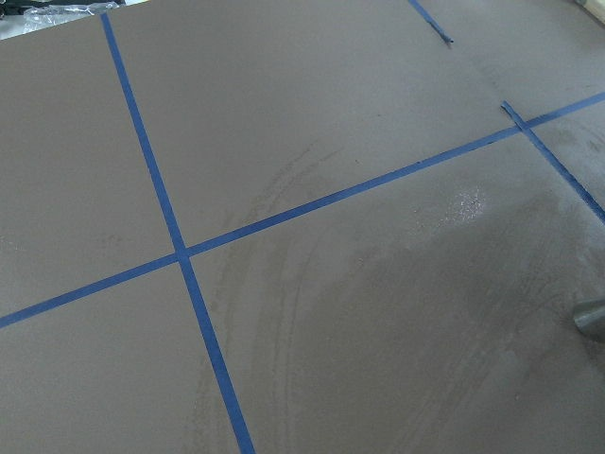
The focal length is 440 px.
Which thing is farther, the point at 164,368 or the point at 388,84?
the point at 388,84

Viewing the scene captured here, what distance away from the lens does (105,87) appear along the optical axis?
1.750 feet

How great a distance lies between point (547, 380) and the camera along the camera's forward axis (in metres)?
0.367

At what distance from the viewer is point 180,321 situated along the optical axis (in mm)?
394

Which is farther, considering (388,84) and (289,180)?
(388,84)

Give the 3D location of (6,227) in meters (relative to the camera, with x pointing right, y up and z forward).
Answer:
(-0.299, 0.002, 0.441)

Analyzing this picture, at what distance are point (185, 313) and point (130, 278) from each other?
0.066 m

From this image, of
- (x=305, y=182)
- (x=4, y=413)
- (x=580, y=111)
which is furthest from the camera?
(x=580, y=111)

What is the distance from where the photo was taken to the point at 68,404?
0.361 meters

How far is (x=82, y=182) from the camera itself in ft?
1.533

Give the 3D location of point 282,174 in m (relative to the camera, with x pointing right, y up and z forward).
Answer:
(-0.022, 0.059, 0.470)

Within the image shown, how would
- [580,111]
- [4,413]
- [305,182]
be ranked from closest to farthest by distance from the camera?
[4,413]
[305,182]
[580,111]

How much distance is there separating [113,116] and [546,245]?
1.598 ft

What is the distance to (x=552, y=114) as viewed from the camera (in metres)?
0.507

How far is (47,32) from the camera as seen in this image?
0.580 m

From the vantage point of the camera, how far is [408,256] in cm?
42.2

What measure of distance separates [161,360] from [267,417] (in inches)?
4.08

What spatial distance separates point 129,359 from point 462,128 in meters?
0.419

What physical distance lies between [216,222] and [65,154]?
7.69 inches

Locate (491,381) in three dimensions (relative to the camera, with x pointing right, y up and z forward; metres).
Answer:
(0.157, -0.127, 0.367)

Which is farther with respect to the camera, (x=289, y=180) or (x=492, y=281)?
(x=289, y=180)

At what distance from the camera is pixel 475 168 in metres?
0.471

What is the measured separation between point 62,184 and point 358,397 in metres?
0.368
